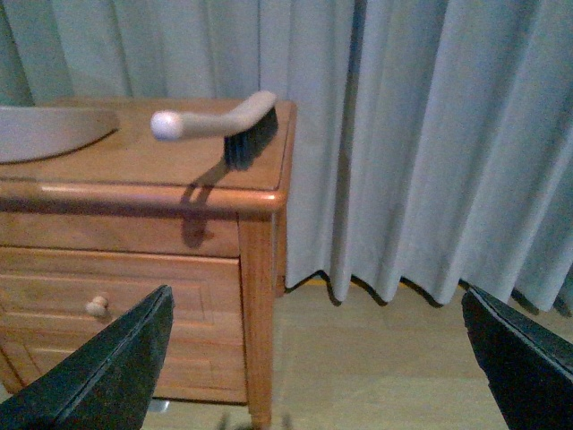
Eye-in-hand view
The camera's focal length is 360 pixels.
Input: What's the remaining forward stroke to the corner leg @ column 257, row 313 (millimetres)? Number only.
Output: 266
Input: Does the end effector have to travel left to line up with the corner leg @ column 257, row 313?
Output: Yes.
